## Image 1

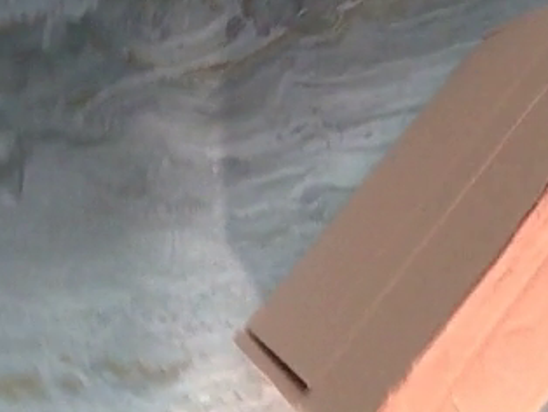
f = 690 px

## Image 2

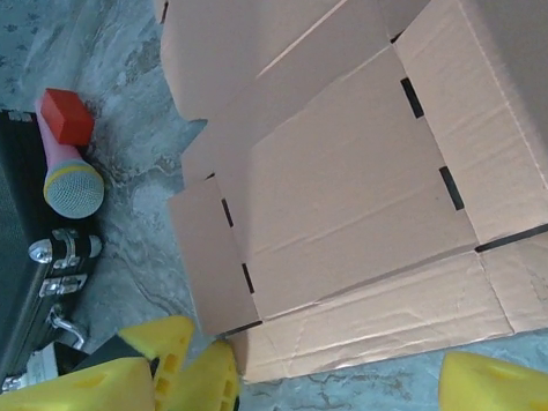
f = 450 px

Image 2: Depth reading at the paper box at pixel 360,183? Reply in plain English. I'd say 23.5 cm.
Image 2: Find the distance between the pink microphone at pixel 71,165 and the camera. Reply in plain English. Roughly 41.7 cm from the viewpoint.
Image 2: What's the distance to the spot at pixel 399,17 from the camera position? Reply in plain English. It's about 21.7 cm away.
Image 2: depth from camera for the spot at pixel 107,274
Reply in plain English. The depth is 45.1 cm.
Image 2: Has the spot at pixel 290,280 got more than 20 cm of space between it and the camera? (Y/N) Y.
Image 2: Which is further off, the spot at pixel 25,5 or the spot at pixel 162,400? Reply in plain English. It's the spot at pixel 25,5.
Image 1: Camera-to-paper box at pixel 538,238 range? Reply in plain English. Estimated at 15.1 cm.
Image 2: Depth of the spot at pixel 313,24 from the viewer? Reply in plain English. It's roughly 25.5 cm from the lens.
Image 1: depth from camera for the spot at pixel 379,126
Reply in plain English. 26.8 cm.
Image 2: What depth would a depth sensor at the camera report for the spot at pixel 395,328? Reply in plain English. About 22.5 cm from the camera.
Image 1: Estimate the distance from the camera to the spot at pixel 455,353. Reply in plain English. 14.7 cm from the camera.
